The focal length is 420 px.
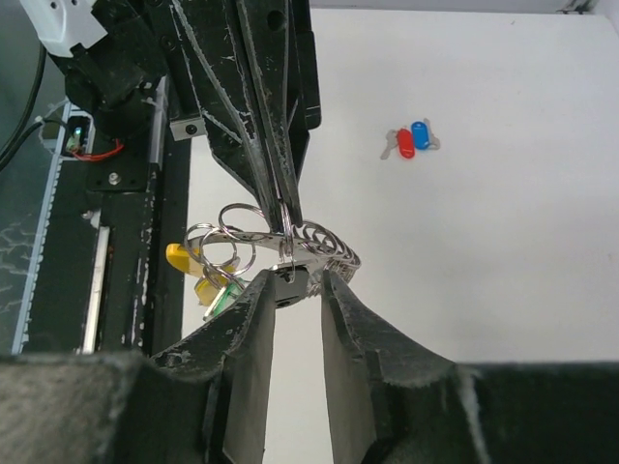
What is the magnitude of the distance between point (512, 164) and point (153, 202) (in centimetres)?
47.4

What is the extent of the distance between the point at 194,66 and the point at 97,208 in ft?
1.192

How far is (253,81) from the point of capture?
0.162m

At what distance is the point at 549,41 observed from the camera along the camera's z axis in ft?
2.250

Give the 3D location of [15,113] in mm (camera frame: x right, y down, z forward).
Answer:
(-382, -154, 529)

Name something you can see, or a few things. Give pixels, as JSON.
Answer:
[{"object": "keyring", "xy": [329, 243]}, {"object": "black key", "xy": [283, 289]}]

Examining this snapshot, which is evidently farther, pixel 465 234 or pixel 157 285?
pixel 465 234

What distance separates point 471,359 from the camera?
1.491ft

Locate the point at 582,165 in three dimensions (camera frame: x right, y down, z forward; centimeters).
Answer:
(38.1, -9.2, 58.2)

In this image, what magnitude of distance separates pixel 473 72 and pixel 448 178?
205 millimetres

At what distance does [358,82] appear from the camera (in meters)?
0.609

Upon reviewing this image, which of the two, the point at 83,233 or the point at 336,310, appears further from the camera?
the point at 83,233

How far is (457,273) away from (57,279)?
453mm

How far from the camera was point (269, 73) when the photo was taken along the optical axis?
16.1cm

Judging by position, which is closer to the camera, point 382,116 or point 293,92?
point 293,92

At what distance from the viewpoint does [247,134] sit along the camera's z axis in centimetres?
15.7

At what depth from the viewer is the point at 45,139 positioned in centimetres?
51.6

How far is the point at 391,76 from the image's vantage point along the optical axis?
62.0 cm
